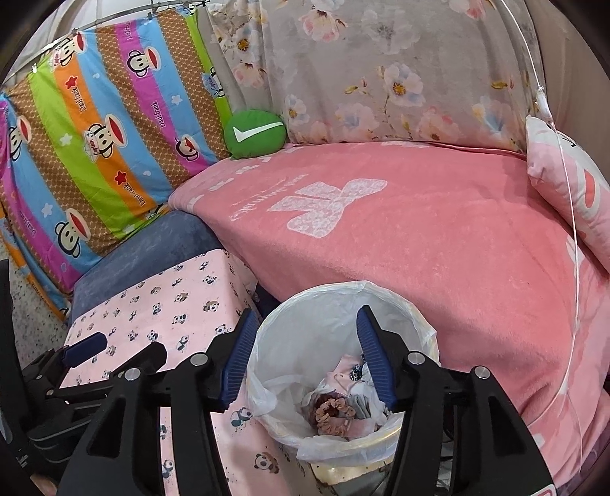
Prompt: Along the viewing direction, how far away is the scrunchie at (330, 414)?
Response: Around 35.1 cm.

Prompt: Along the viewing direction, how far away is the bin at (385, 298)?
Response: Around 31.8 cm.

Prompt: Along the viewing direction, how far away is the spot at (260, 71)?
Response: Around 90.9 cm.

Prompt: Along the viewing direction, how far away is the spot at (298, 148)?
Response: Around 105.9 cm.

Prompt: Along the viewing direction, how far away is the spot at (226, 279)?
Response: Around 47.7 cm.

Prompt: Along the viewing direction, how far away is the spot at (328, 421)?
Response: Around 33.3 cm.

